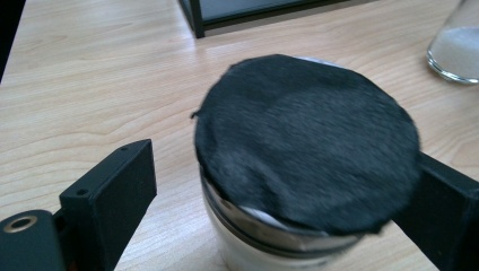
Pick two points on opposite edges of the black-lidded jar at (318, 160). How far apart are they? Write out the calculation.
Real size ≈ 5.0 cm
Edge pixels: (201, 169), (419, 153)
Apparent size = √((419 - 201)² + (169 - 153)²) = 219 px
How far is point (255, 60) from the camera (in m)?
0.076
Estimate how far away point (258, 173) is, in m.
0.053
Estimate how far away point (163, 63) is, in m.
0.242
